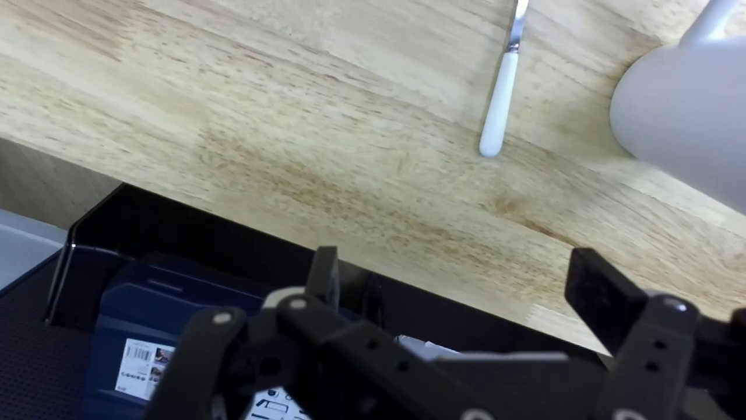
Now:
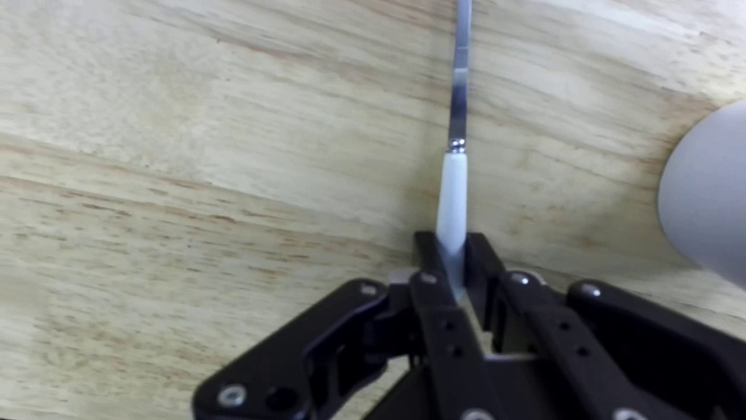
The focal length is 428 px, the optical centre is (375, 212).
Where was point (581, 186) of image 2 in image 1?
[567, 90]
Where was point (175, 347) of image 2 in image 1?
[284, 163]
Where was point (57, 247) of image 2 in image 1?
[223, 81]
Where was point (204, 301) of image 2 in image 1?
[309, 134]
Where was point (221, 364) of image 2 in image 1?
[312, 180]
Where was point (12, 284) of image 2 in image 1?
[189, 103]
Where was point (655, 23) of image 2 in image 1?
out of view
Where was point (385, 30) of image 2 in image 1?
out of view
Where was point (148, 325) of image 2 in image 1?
[270, 145]
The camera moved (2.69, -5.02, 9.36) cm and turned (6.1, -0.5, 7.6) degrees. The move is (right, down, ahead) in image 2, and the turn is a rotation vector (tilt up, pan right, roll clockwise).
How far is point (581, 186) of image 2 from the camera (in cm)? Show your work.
In image 1: (567, 90)
Lens distortion: small
Without the rotation = (567, 90) rotated by (-6.1, 0.5, -7.6) degrees = (552, 114)
Disparity in y = 114 − 186 = -72 px
Pixels from centre = 114 − 212 = -98 px
Depth = (focal length × move down − pixels from centre × move ahead) / disparity = (428 × (-5.02) − (-98) × 9.36) / (-72) = (-2148.56 − (-917.28)) / (-72) = -1231.28 / (-72) = 17.1 cm
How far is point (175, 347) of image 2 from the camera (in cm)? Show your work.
In image 1: (284, 163)
Lens distortion: small
Without the rotation = (284, 163) rotated by (-6.1, 0.5, -7.6) degrees = (286, 221)
Disparity in y = 221 − 347 = -126 px
Pixels from centre = 221 − 212 = 9 px
Depth = (focal length × move down − pixels from centre × move ahead) / disparity = (428 × (-5.02) − 9 × 9.36) / (-126) = (-2148.56 − 84.24) / (-126) = -2232.8 / (-126) = 17.7 cm
